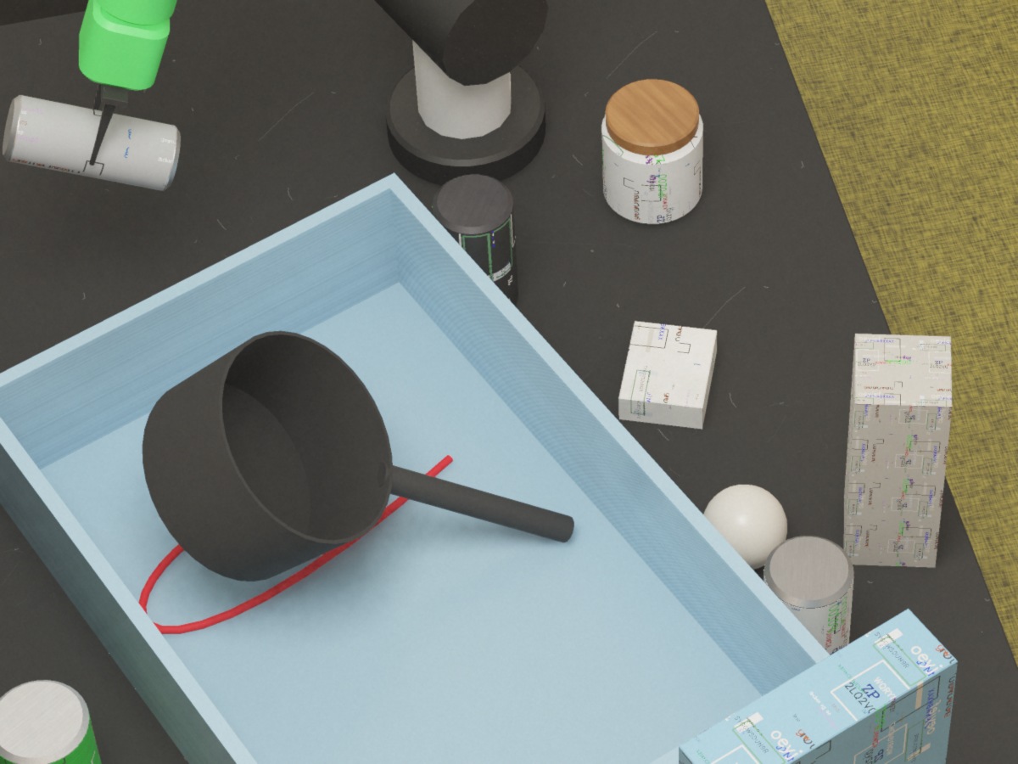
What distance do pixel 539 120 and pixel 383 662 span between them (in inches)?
22.04

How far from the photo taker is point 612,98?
2.758 m

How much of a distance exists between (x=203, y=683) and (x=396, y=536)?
200 mm

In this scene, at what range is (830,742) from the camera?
211.1 cm

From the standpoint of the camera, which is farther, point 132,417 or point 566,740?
point 132,417

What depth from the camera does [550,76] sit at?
291.8cm

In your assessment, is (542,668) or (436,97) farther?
(436,97)

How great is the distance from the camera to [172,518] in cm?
243.5

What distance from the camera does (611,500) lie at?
8.431 ft

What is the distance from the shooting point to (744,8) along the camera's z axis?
2.963m

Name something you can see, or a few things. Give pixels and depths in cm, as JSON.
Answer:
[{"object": "can", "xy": [75, 138], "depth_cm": 257.4}]

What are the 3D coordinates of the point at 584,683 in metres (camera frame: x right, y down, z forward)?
(0.058, 0.231, 2.499)

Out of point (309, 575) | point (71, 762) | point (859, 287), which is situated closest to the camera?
point (71, 762)

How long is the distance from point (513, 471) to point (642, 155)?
0.989 ft

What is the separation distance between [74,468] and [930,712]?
809mm

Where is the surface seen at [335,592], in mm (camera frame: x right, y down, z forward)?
(-136, 165, 2563)

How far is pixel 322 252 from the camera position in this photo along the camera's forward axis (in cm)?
268.0

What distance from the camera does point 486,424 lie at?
8.741 feet
